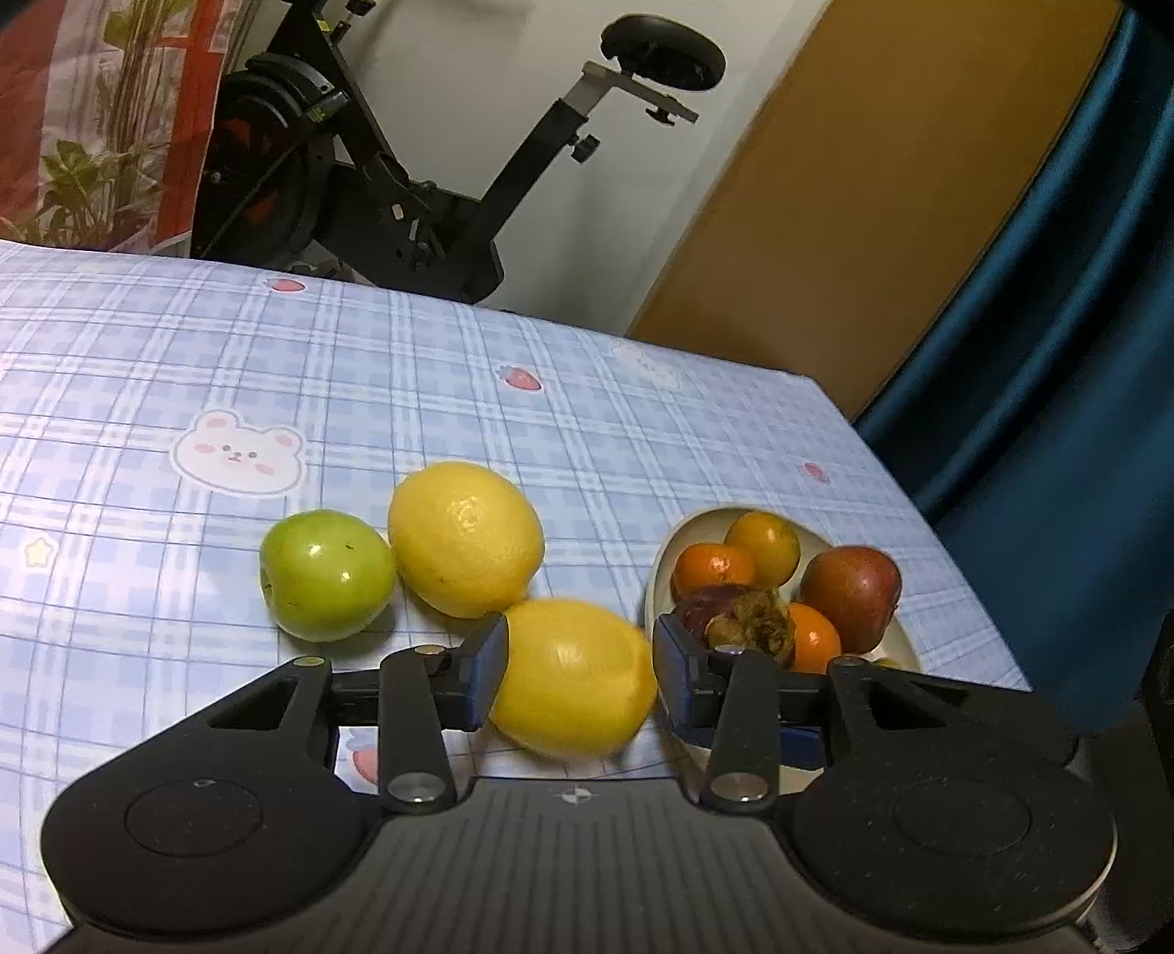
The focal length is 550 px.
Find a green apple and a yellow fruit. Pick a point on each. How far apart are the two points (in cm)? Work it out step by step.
Green apple: pixel (328, 571), depth ~ 15.6 cm
Yellow fruit: pixel (462, 531), depth ~ 18.2 cm
Offset in the image plane ~ 4.0 cm
Depth offset = 18.2 - 15.6 = 2.6 cm
Straight-line distance = sqrt(offset in the image plane**2 + depth offset**2) = sqrt(4.0**2 + 2.6**2) = 4.8 cm
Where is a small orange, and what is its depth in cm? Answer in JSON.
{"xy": [703, 564], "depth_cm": 24.7}
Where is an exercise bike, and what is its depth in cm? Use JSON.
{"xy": [275, 190], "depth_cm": 85.4}
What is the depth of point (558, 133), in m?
0.772
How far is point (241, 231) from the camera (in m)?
0.910
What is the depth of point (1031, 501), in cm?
44.1
